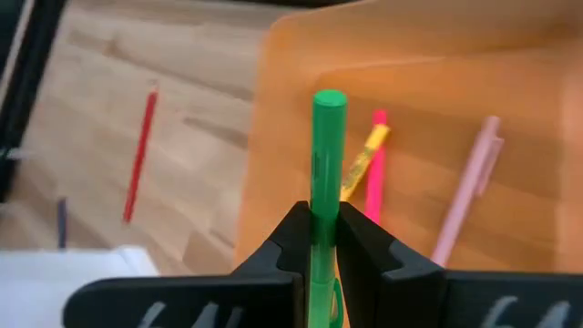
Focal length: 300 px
> I want to know how far the yellow pen near column 365, row 157 is from the camera. No need to be exact.
Roughly 216 millimetres
> Pick the nearer of the spot at pixel column 346, row 295 and the spot at pixel column 434, row 55.
The spot at pixel column 346, row 295
> Give the depth of the spot at pixel column 172, row 182 relative to the camera. No need to be exact.
Roughly 330 millimetres
> the pink-red pen near column 375, row 178 or the green pen near column 329, row 156 nearer to camera
The green pen
> Identify whichever of the spot at pixel column 502, row 190 and the spot at pixel column 366, row 54 lies farther from the camera.
The spot at pixel column 366, row 54
> Looking at this photo, what's the depth of the spot at pixel column 23, row 259? No need to be exact.
Roughly 248 millimetres
> How far from the camera would you say the spot at pixel column 200, row 228 is? No need to be exact.
Roughly 301 millimetres
> Distance, the yellow pen near column 365, row 157 to the green pen near column 329, row 156? No need to be exact.
Roughly 138 millimetres
